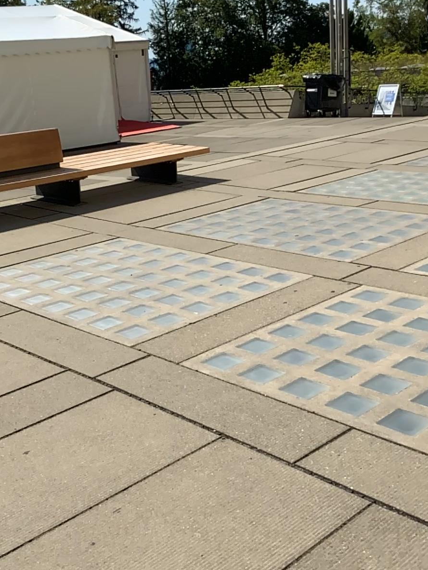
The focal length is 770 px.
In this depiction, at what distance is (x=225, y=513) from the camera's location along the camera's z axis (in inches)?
106

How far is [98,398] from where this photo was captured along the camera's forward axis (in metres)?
3.65

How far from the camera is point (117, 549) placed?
99.4 inches

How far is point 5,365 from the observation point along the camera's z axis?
4.12m

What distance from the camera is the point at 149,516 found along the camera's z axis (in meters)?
2.69

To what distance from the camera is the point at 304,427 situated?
321 centimetres

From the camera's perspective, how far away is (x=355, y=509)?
266 centimetres

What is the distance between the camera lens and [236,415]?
132 inches

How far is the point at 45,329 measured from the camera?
15.0 ft
